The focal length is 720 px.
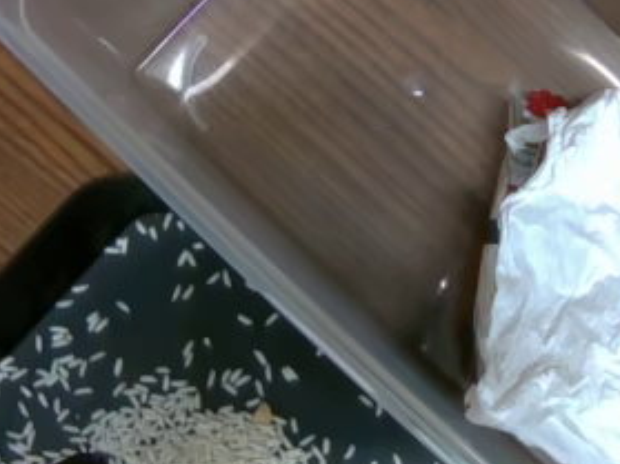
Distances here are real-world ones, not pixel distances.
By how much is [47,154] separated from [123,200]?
0.038m

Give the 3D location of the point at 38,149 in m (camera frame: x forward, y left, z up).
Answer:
(0.313, 0.104, 0.032)

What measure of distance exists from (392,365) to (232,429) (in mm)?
95

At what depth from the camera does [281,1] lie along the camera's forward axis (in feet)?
1.014

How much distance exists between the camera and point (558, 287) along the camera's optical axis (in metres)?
0.241

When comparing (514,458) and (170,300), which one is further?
(170,300)

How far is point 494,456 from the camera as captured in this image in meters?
0.215

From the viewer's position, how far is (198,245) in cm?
30.3

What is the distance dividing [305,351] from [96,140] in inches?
4.67

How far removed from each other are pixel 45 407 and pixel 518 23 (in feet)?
0.808

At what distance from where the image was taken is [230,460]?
29.5 centimetres

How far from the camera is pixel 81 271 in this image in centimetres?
30.5

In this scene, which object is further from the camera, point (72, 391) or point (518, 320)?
point (72, 391)

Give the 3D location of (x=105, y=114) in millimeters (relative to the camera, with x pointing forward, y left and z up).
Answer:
(213, 54, 32)

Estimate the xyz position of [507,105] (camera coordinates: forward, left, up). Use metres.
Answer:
(0.300, -0.084, 0.054)

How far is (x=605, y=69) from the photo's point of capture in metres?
0.297

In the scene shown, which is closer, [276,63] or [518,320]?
[518,320]

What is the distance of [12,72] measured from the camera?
0.316 meters

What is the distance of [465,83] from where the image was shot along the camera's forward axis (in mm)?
302

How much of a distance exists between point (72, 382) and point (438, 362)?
14.3 cm

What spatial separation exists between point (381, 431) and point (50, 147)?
0.174m
